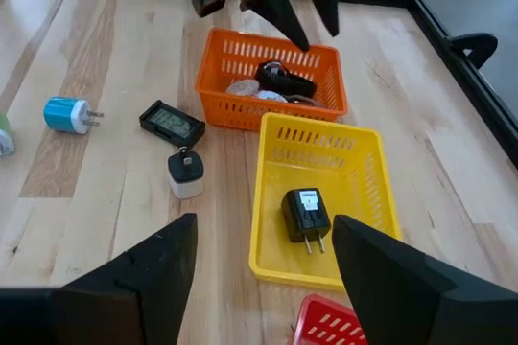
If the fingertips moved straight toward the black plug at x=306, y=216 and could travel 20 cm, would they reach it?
Yes
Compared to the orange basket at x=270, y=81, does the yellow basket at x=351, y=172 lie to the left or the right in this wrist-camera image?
right
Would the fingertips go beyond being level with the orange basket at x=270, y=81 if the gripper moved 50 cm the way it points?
Yes
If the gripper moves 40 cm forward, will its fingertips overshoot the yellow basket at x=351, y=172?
Yes
